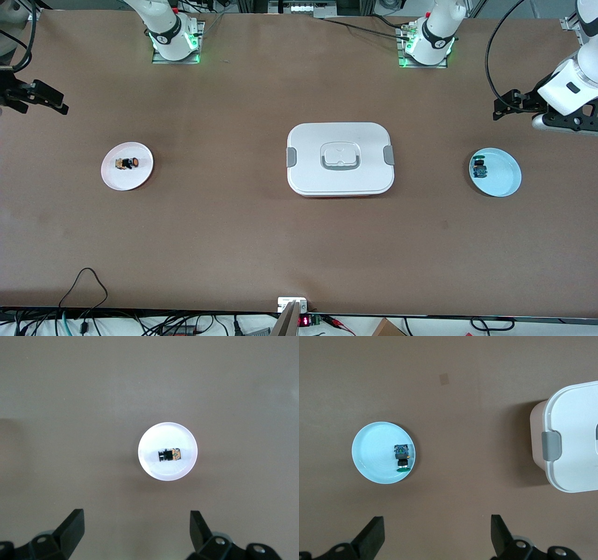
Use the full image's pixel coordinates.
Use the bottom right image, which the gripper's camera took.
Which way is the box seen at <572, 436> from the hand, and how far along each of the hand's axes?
right: 27cm, up: 7cm, forward: 22cm

